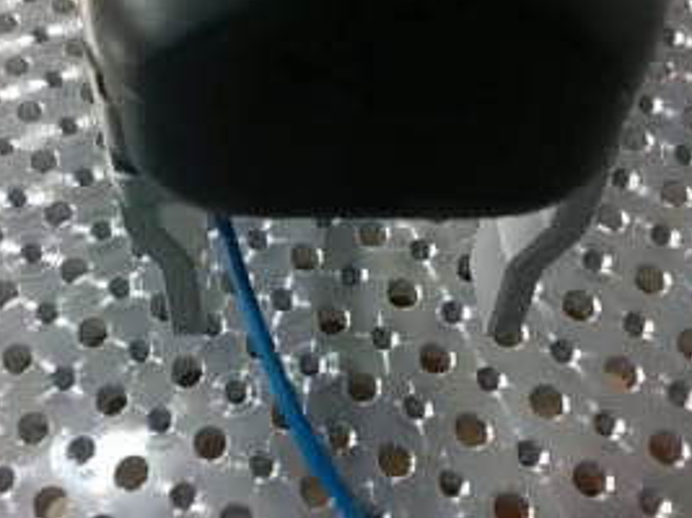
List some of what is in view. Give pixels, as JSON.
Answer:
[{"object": "cable", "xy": [281, 379]}]

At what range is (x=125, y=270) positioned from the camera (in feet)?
0.698

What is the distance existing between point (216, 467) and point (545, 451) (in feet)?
0.257

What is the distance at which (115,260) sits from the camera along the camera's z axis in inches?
8.43

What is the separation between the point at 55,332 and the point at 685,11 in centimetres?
21.3

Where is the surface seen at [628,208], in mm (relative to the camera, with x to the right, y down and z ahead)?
(76, -14, 221)

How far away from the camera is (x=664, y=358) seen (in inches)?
7.90

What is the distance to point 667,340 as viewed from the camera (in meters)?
0.203

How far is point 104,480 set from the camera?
0.610 ft

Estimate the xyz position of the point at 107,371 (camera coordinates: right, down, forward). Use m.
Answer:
(-0.061, 0.029, 0.199)

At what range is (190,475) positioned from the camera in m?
0.187

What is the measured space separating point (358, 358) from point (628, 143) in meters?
0.102

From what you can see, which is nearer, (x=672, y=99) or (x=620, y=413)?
(x=620, y=413)

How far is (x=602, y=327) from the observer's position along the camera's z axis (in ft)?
0.671

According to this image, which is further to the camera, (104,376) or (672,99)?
(672,99)

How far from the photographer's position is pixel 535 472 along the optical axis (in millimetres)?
187

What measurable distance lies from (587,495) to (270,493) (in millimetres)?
73

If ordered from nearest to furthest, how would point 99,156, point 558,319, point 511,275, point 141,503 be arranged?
point 511,275 < point 141,503 < point 558,319 < point 99,156
